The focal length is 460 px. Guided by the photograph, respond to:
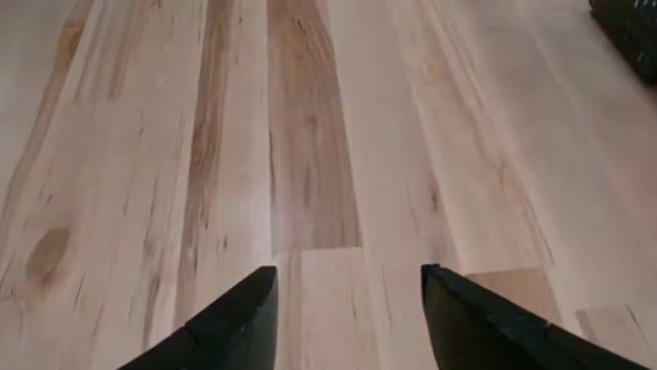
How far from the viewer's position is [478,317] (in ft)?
0.257

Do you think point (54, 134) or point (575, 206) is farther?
point (54, 134)

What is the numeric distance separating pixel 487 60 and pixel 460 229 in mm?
133

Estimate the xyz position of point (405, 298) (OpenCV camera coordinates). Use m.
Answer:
(0.034, 0.051, 0.204)

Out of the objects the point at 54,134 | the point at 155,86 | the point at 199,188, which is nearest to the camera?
the point at 199,188

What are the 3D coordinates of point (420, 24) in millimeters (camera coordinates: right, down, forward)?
(64, -111, 325)

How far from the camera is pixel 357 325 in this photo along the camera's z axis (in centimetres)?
19.7

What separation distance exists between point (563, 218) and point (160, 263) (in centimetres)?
19.9

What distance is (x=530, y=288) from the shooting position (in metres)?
0.207

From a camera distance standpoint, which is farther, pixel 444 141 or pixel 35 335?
pixel 444 141

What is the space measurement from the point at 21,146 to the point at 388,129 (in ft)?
0.701

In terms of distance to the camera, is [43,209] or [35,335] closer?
[35,335]

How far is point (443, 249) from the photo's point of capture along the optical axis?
0.220m

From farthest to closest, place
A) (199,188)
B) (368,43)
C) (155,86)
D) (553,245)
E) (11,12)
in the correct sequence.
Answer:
1. (11,12)
2. (368,43)
3. (155,86)
4. (199,188)
5. (553,245)

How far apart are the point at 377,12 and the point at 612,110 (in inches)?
6.51

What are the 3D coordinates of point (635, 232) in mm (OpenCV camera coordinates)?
(148, 23, 224)

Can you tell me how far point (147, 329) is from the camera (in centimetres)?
19.7

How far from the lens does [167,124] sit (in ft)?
0.887

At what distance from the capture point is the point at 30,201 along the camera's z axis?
238 millimetres

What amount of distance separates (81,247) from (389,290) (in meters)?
0.152

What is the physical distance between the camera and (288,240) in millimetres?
223

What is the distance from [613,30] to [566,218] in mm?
154

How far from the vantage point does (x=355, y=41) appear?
1.033 feet
